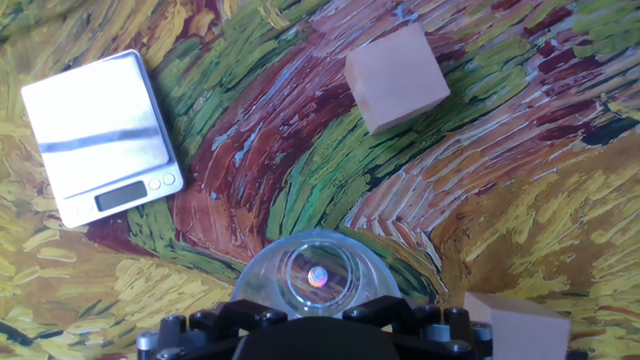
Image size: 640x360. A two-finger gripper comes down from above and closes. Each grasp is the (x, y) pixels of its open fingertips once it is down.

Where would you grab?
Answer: [[375, 35], [411, 130]]

